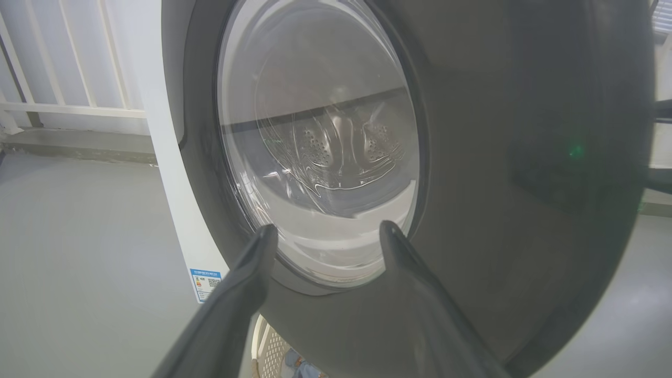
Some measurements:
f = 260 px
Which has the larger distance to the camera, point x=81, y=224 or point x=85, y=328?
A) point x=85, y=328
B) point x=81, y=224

B)

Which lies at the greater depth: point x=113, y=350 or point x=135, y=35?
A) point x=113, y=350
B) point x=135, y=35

A)

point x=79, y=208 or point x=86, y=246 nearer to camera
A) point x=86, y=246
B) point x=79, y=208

A)

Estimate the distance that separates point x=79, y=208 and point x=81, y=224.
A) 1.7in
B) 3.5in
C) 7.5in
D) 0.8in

B)

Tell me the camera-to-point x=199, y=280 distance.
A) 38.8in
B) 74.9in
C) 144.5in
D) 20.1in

D)

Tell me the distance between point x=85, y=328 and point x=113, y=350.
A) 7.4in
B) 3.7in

B)

